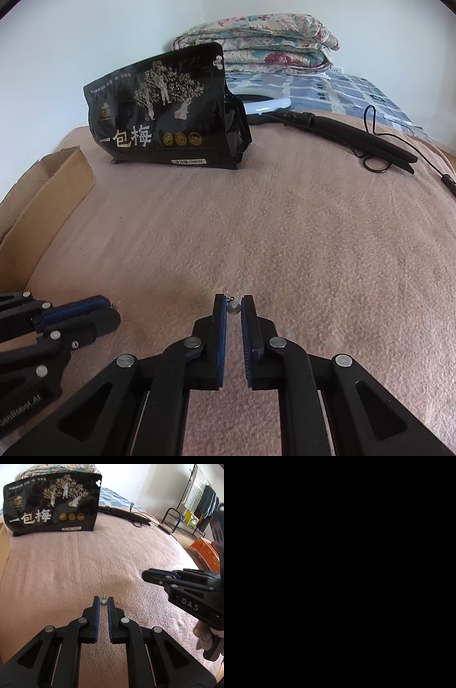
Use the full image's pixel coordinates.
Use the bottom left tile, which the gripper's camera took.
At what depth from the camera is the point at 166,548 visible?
0.979 feet

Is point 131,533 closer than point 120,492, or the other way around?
point 131,533

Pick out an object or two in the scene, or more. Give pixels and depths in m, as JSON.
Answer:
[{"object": "black snack bag", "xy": [52, 504], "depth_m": 0.159}, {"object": "pink blanket", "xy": [71, 571], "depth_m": 0.159}]

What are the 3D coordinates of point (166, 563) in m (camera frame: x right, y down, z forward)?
(0.141, -0.030, 0.244)

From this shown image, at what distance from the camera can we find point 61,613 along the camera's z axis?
0.12 m

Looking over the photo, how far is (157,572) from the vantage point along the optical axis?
6.08 inches

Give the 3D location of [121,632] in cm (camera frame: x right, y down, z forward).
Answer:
(0.8, 4.2, 7.1)

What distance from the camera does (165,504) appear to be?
4.943 feet

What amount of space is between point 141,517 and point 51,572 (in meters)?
0.37

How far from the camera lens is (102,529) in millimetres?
261

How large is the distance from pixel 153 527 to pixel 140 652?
0.44 metres

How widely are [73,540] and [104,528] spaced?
0.346 feet

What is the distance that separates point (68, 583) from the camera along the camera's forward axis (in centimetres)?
14.5

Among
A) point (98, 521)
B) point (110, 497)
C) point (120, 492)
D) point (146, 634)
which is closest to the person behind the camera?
point (146, 634)

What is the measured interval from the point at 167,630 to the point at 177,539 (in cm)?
166.4

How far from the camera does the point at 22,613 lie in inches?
3.79

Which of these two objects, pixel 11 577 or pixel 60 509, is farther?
pixel 60 509

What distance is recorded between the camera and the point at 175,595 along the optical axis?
3.72 inches
